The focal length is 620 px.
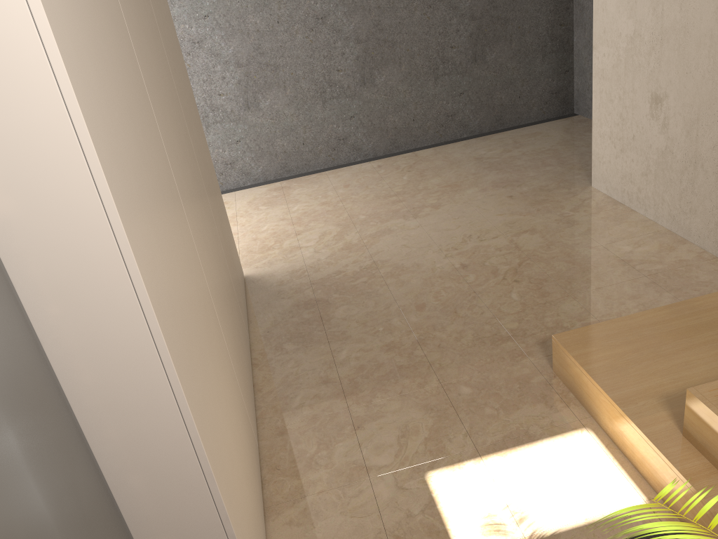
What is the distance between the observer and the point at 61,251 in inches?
45.1

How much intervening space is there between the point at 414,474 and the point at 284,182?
11.7ft

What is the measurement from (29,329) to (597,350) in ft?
6.36

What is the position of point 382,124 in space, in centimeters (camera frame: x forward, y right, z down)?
(547, 21, -127)

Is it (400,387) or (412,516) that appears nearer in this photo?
(412,516)

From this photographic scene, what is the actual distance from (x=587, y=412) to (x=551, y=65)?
161 inches

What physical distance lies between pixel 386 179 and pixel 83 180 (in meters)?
4.00

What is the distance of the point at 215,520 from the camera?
4.89ft

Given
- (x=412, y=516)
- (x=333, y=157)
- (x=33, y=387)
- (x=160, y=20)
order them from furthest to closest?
(x=333, y=157), (x=160, y=20), (x=412, y=516), (x=33, y=387)

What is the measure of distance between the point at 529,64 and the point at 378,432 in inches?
165

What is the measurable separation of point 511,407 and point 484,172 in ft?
8.85

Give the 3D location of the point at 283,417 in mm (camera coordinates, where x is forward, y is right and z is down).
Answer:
(2575, -312, 614)

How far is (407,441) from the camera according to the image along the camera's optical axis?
7.67 ft

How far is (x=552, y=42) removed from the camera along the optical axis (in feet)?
17.9

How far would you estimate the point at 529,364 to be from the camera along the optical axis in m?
2.62

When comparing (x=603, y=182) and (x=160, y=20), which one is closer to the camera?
(x=160, y=20)

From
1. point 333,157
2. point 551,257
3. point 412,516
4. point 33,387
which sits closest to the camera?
point 33,387

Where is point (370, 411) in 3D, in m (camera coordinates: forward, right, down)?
(2.52, 0.05, 0.58)

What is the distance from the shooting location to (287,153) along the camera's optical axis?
5.41 m

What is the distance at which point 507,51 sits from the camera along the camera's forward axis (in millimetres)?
5423

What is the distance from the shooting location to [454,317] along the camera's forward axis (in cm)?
304

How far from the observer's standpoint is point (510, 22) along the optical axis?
5320mm

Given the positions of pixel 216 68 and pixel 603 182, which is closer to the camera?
pixel 603 182
